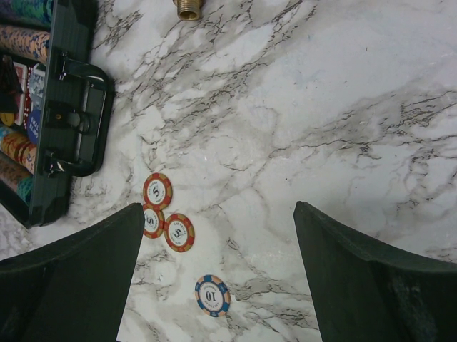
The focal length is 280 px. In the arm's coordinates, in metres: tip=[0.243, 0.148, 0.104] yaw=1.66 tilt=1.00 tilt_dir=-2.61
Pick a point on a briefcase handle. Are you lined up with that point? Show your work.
Briefcase handle: pixel (108, 115)
Going straight down, the gripper lands at: (285, 196)
Offset right in the picture: about -0.223 m
Offset up in the picture: about 0.090 m
Picture right, in the arm's axes = (cos(yaw), sin(yaw)) = (cos(1.66), sin(1.66)) = (-0.089, 0.996)
Picture up, in the arm's axes = (-sin(yaw), cos(yaw)) = (-0.996, -0.089)
Move = offset right * picture right + offset up * picture up = -0.223 * (-0.089, 0.996) + 0.090 * (-0.996, -0.089) = (-0.070, -0.230) m
Goal = tip + move = (0.243, 0.148) + (-0.070, -0.230) = (0.173, -0.082) m
Length of the move = sqrt((-0.070)^2 + (-0.230)^2) = 0.240 m
Lined up (within 0.02 m)? 0.240 >= 0.02, so no
